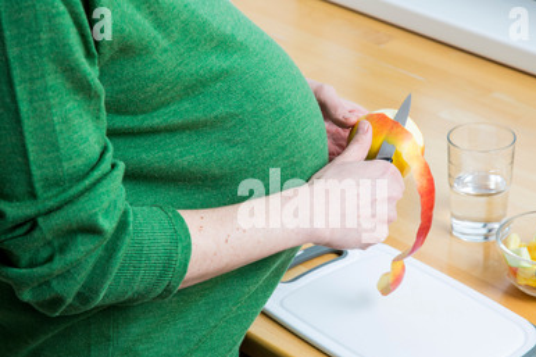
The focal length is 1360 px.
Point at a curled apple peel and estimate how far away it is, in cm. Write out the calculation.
Pixel: (406, 167)
Opposite edges: (395, 110), (397, 286)
Span in the image = √((397 − 395)² + (286 − 110)²) = 176 px
True span ≈ 16.8 cm
Distance from the camera = focal length × true span / span in the image = 1360 × 16.8 / 176 = 129.8 cm
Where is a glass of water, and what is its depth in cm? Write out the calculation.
Pixel: (479, 178)
Opposite edges: (475, 241), (483, 124)
Span in the image = √((483 − 475)² + (241 − 124)²) = 117 px
True span ≈ 12.5 cm
Distance from the camera = focal length × true span / span in the image = 1360 × 12.5 / 117 = 145.3 cm
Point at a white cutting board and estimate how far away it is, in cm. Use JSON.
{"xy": [408, 328], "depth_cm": 132.1}
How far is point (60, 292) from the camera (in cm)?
102.8
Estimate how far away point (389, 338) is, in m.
1.31
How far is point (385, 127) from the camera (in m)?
1.30
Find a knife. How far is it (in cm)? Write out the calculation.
Pixel: (402, 120)
Opposite edges: (383, 160), (411, 95)
Span in the image = √((411 − 383)² + (160 − 95)²) = 71 px
True span ≈ 6.7 cm
Distance from the camera = focal length × true span / span in the image = 1360 × 6.7 / 71 = 128.3 cm
